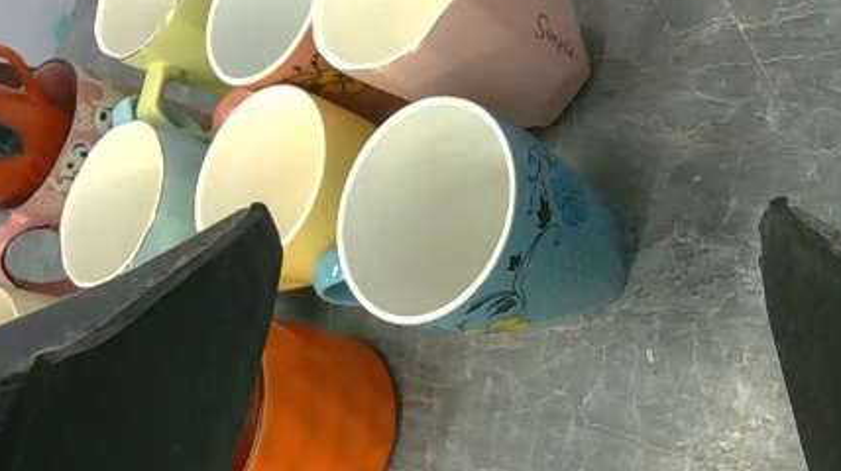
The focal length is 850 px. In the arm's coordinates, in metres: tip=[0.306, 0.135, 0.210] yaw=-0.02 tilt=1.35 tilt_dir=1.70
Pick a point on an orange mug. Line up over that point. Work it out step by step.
Orange mug: pixel (313, 454)
Spot straight below the gripper: (834, 361)
Offset right in the image ≈ -0.205 m
Offset up in the image ≈ -0.028 m
Image right, in the arm's axes = (cos(yaw), sin(yaw)) = (cos(-0.02), sin(-0.02)) = (1.000, -0.020)
Image up, in the arm's axes = (-sin(yaw), cos(yaw)) = (0.020, 1.000)
Move = offset right · image right + offset up · image up = -0.205 · (1.000, -0.020) + (-0.028) · (0.020, 1.000) = (-0.206, -0.024) m
New position = tip + move = (0.306, 0.135) + (-0.206, -0.024) = (0.100, 0.111) m
Length of the move = √((-0.206)² + (-0.024)²) = 0.207 m
Lined up before moving (within 0.02 m)? 0.207 ≥ 0.02, so no
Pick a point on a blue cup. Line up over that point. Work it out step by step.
Blue cup: pixel (515, 232)
Spot straight below the gripper: (834, 361)
Offset right in the image ≈ -0.068 m
Offset up in the image ≈ 0.034 m
Image right, in the arm's axes = (cos(yaw), sin(yaw)) = (cos(-0.02), sin(-0.02)) = (1.000, -0.020)
Image up, in the arm's axes = (-sin(yaw), cos(yaw)) = (0.020, 1.000)
Move = offset right · image right + offset up · image up = -0.068 · (1.000, -0.020) + 0.034 · (0.020, 1.000) = (-0.067, 0.035) m
New position = tip + move = (0.306, 0.135) + (-0.067, 0.035) = (0.239, 0.170) m
Length of the move = √((-0.067)² + 0.035²) = 0.076 m
Lined up before moving (within 0.02 m)? 0.076 ≥ 0.02, so no
